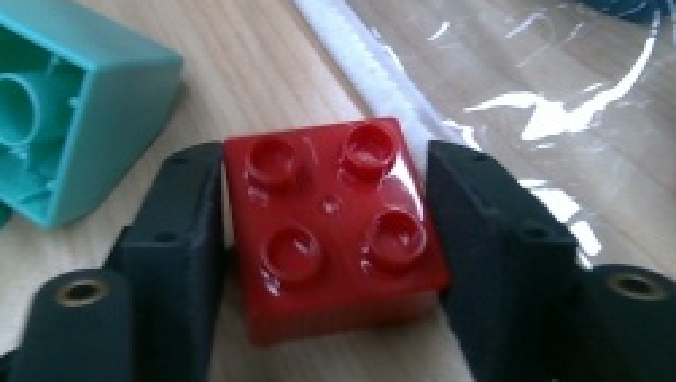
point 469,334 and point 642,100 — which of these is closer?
point 469,334

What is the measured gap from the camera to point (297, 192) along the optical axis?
3.36 inches

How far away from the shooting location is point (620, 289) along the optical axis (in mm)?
68

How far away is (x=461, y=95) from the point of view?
13.0 cm

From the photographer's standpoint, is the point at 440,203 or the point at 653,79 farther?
the point at 653,79

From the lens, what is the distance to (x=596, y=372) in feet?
0.213

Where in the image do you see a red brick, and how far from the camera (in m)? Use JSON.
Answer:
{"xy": [332, 221], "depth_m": 0.084}

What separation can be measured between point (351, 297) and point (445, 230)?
0.017 m

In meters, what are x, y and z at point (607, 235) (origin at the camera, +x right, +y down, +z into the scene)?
(0.052, 0.008, 0.120)

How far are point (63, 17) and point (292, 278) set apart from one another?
68 millimetres

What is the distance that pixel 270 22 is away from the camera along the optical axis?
136mm

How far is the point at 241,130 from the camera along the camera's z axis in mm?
121

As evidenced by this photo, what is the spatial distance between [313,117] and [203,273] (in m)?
0.060

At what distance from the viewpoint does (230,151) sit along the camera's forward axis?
0.088 metres

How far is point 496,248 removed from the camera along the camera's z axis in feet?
0.235

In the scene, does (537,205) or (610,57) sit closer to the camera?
(537,205)

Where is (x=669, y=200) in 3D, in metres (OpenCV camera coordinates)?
(0.066, 0.002, 0.125)

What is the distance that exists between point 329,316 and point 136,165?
56 mm
